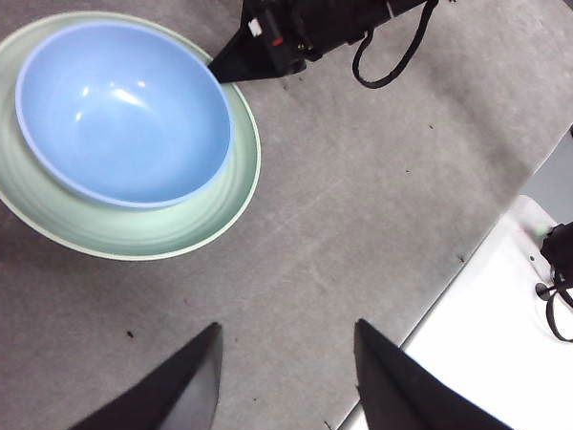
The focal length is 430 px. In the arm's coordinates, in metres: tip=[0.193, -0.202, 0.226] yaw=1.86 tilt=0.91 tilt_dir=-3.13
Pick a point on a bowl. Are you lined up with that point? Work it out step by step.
Bowl: pixel (120, 111)
Where the gripper would land if it went straight down: (191, 413)
Offset right in the picture ≈ -0.082 m
Offset up in the picture ≈ 0.212 m
Picture right, in the arm's axes = (cos(yaw), sin(yaw)) = (cos(1.86), sin(1.86)) = (-0.285, 0.958)
Picture up, in the arm's axes = (-sin(yaw), cos(yaw)) = (-0.958, -0.285)
Move = offset right · picture right + offset up · picture up = -0.082 · (-0.285, 0.958) + 0.212 · (-0.958, -0.285) = (-0.180, -0.139) m
New position = tip + move = (0.193, -0.202) + (-0.180, -0.139) = (0.013, -0.341) m
Length of the move = √((-0.180)² + (-0.139)²) = 0.227 m
Lined up (within 0.02 m)? 0.227 ≥ 0.02, so no
